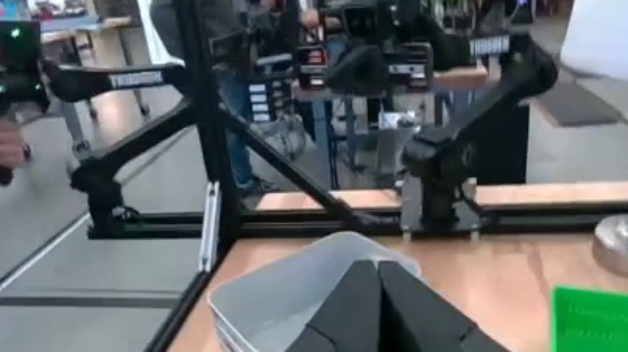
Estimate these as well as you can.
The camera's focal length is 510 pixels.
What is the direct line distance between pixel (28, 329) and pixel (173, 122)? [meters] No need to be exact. Best guess: 1.84 m.
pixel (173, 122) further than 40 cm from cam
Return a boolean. true
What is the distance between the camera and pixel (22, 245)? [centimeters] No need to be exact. Around 301 cm.
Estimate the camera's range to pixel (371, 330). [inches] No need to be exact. Around 3 in.
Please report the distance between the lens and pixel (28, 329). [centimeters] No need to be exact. 220 cm.
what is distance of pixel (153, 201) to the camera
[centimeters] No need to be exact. 329 cm, roughly.
